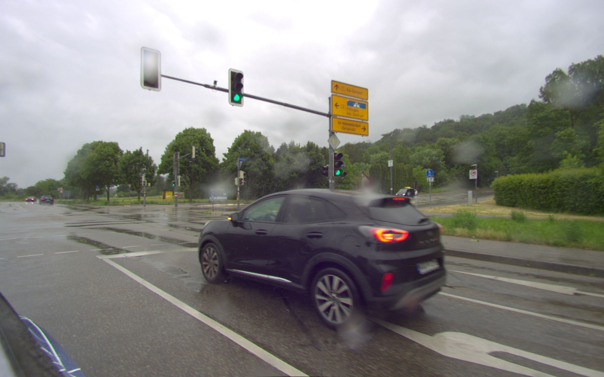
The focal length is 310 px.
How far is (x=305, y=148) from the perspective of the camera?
55.8 m

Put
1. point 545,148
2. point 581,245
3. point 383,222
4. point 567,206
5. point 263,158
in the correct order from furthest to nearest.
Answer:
point 545,148 > point 263,158 > point 567,206 > point 581,245 > point 383,222

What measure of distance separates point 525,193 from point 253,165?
34296 mm

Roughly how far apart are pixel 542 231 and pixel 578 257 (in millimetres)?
1241

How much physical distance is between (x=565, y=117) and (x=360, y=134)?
276ft

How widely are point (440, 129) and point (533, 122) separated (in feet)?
221

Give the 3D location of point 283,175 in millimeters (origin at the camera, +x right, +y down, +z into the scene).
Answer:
(-2396, -2112, 54946)

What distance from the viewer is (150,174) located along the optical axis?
53.6 metres

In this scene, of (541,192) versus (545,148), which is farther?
(545,148)

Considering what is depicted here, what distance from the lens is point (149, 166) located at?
53080 mm

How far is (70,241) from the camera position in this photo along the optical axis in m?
9.98

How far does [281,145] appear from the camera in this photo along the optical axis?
71.0 m

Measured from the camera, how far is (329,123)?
15116 millimetres

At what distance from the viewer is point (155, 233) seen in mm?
12007

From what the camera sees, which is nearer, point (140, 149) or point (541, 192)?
point (541, 192)

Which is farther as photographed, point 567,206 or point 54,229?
point 567,206

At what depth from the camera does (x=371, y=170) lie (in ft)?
239

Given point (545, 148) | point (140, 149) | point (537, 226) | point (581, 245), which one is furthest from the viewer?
point (545, 148)

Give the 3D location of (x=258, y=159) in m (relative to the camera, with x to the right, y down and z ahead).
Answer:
(-6.62, -4.65, 53.80)

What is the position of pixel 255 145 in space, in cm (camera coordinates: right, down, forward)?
(-650, -630, 4891)

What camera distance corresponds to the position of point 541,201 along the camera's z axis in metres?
22.2

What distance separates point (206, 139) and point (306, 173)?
17.6m

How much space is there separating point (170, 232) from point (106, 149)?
54747 millimetres
